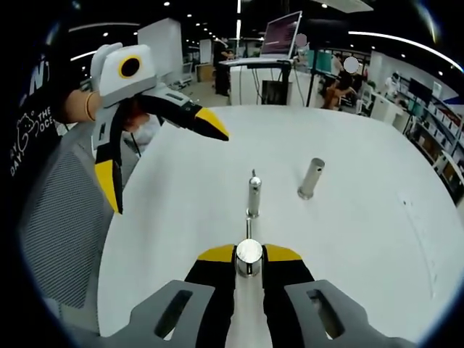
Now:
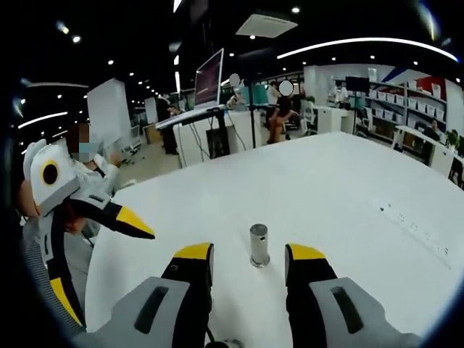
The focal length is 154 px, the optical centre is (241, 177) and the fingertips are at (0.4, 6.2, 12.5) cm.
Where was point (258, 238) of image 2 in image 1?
[316, 168]
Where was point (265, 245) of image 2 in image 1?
[319, 179]
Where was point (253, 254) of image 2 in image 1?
[303, 185]
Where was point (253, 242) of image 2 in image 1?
[309, 172]
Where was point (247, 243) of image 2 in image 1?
[297, 178]
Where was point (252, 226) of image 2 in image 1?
[313, 158]
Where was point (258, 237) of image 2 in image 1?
[316, 167]
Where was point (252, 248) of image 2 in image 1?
[305, 179]
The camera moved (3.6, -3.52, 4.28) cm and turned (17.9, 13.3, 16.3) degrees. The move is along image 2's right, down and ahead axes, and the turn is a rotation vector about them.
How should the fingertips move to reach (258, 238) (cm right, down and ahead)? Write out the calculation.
Match in image 1: (316, 168)
Lens distortion: too large to triangulate
Estimated depth ~ 14.8 cm
Right of the camera ~ 1.7 cm
Down from the camera ~ 6.2 cm
Offset = (right, down, depth) - fingertips = (1.7, 6.2, 14.8) - (0.4, 6.2, 12.5) = (1.3, 0.0, 2.3) cm
Between the fingers? no
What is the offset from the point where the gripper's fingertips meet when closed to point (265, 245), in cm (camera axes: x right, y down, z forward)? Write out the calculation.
Match in image 1: (319, 179)
Lens distortion: too large to triangulate
Estimated depth ~ 15.9 cm
Right of the camera ~ 2.7 cm
Down from the camera ~ 7.6 cm
Offset = (right, down, depth) - fingertips = (2.7, 7.6, 15.9) - (0.4, 6.2, 12.5) = (2.3, 1.4, 3.4) cm
Between the fingers? no
